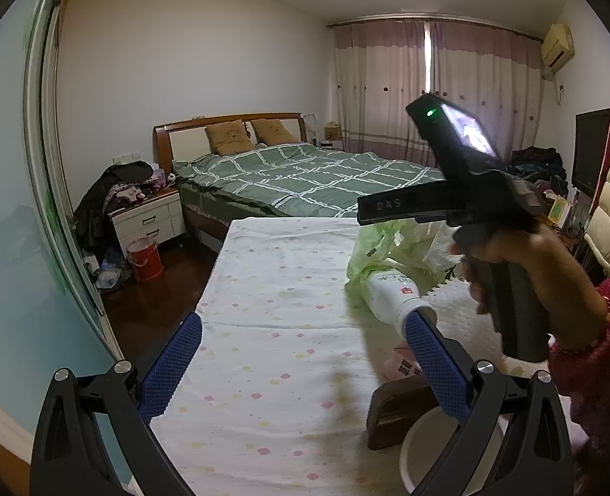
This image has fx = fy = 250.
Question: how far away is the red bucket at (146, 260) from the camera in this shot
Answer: From where the picture was taken, the red bucket at (146, 260) is about 143 cm away.

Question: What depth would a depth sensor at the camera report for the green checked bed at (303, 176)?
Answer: The green checked bed at (303, 176) sits 165 cm from the camera.

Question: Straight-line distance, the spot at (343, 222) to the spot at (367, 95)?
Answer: The segment joining the spot at (343, 222) and the spot at (367, 95) has a length of 314 cm.

